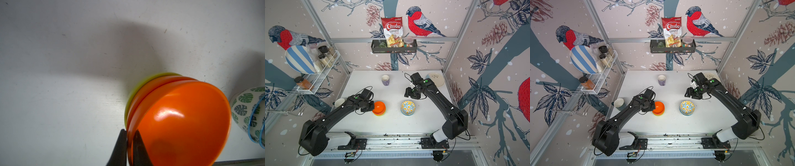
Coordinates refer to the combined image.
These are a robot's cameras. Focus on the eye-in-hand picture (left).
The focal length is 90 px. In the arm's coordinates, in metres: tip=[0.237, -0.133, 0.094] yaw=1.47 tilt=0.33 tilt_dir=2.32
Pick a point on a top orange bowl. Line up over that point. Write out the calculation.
Top orange bowl: at (186, 122)
Spot straight below the gripper: (121, 100)
Gap right in the picture ≈ 0.082 m
Gap up in the picture ≈ -0.011 m
Picture right, in the arm's axes = (cos(yaw), sin(yaw)) = (cos(1.47), sin(1.47)) = (0.101, 0.995)
Picture up, in the arm's axes = (-sin(yaw), cos(yaw)) = (-0.995, 0.101)
Move = gap right · picture right + gap up · picture up = 0.082 · (0.101, 0.995) + (-0.011) · (-0.995, 0.101) = (0.019, 0.080) m
Target = tip + move = (0.237, -0.133) + (0.019, 0.080) = (0.256, -0.053) m
Distance to move = √(0.019² + 0.080²) = 0.082 m
Already lined up (within 0.02 m)? 0.082 ≥ 0.02, so no
